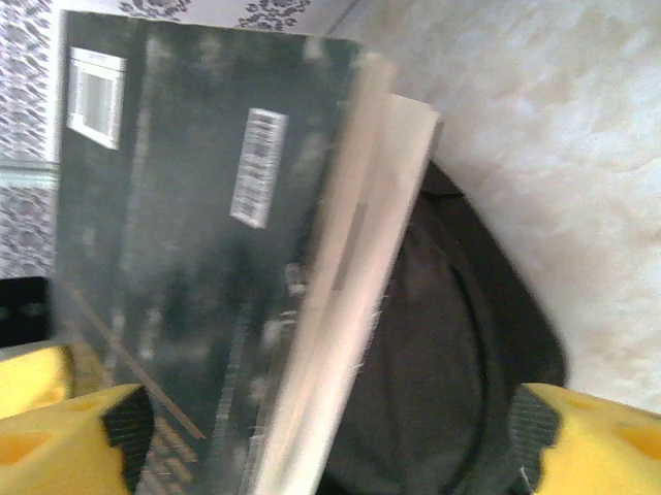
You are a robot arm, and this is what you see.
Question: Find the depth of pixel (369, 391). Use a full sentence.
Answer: Pixel (369, 391) appears at a camera distance of 36.3 centimetres.

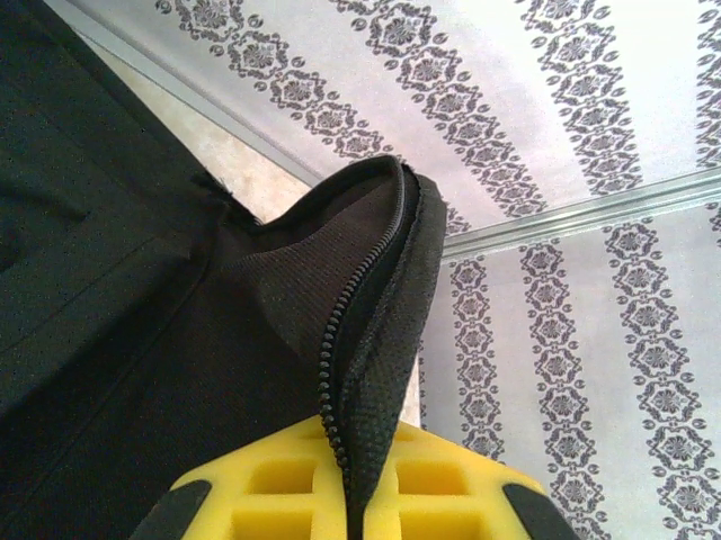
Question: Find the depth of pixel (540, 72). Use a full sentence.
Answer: Pixel (540, 72) appears at a camera distance of 46.8 centimetres.

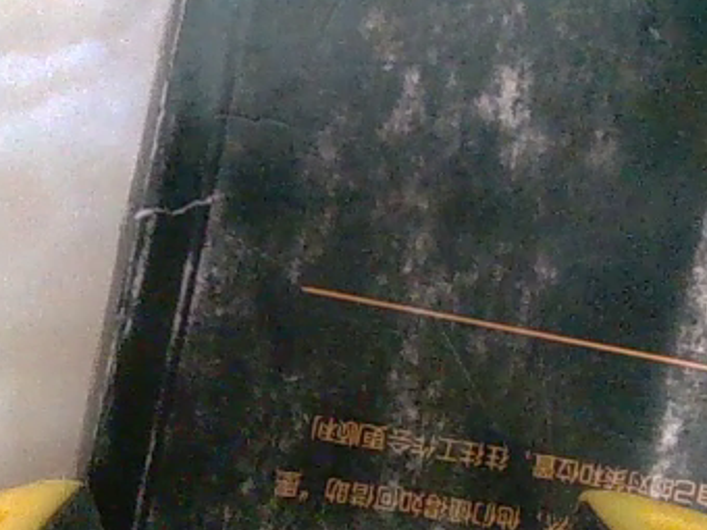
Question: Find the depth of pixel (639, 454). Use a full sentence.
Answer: Pixel (639, 454) appears at a camera distance of 10.6 centimetres.

